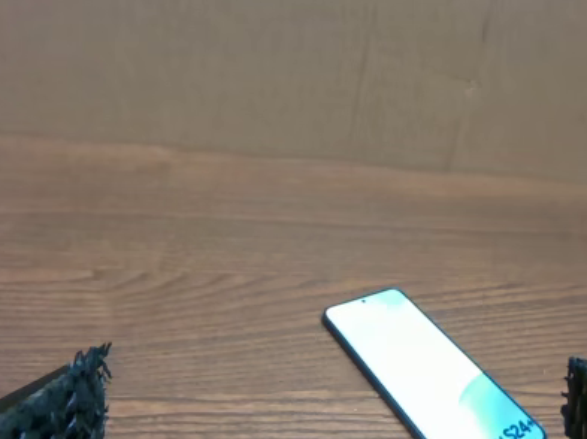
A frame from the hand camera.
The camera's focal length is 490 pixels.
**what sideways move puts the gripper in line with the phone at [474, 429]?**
right by 82 millimeters

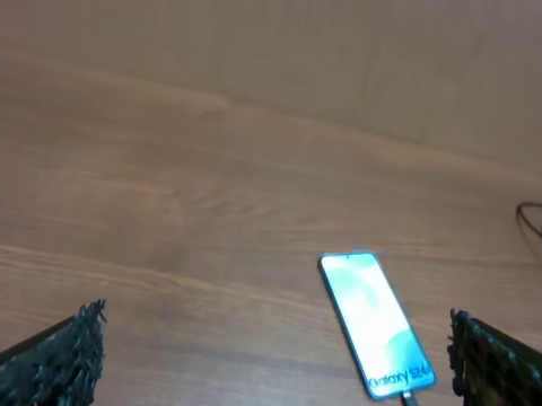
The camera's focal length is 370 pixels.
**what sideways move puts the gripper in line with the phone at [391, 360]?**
right by 108 millimeters

